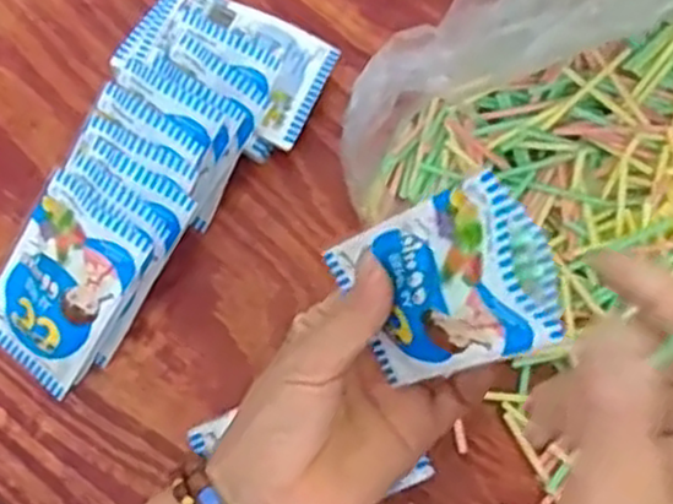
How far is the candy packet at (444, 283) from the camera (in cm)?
32.9
